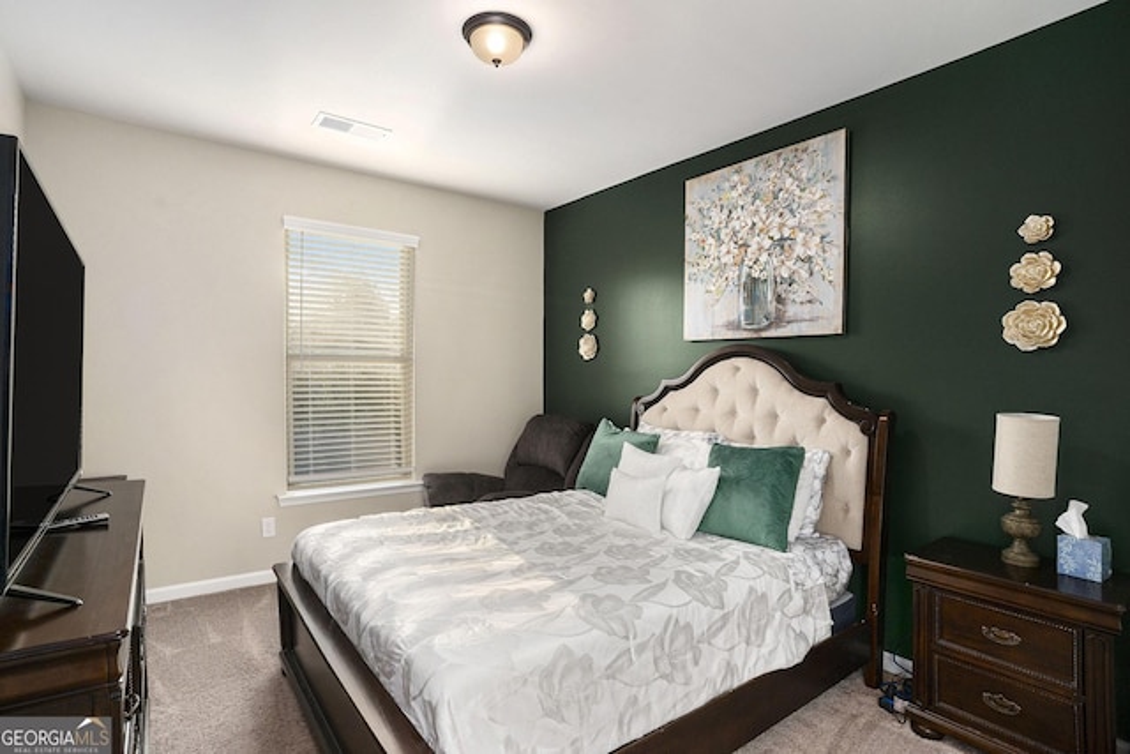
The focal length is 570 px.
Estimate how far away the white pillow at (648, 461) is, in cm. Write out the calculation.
Edges: (622, 448), (682, 466)
Actual span: about 32.2 cm
Apparent span = sqrt((682 - 622)^2 + (466 - 448)^2) = 63 px
Depth = focal length * actual span / apparent span = 570 * 32.2 / 63 = 291.3 cm
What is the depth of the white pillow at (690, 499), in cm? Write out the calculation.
Edges: (703, 467), (678, 539)
Actual span: about 34.2 cm
Apparent span = sqrt((703 - 678)^2 + (539 - 467)^2) = 76 px
Depth = focal length * actual span / apparent span = 570 * 34.2 / 76 = 256.5 cm
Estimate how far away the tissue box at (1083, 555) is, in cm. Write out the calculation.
Edges: (1056, 558), (1111, 558)
Actual span: about 19.2 cm
Apparent span = 1111 - 1056 = 55 px
Depth = focal length * actual span / apparent span = 570 * 19.2 / 55 = 199.0 cm
